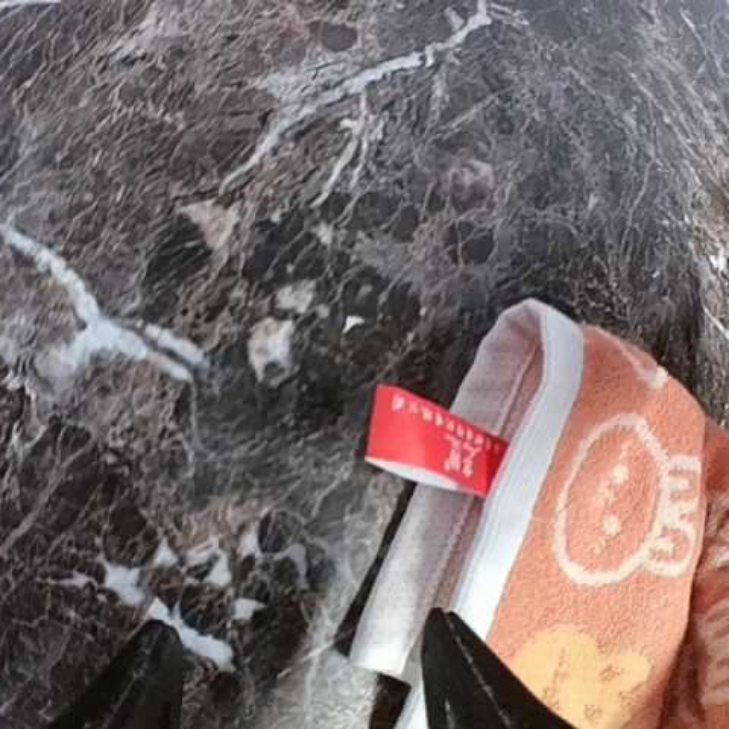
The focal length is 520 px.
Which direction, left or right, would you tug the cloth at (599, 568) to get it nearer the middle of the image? left
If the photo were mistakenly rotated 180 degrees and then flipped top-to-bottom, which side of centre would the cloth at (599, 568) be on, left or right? left
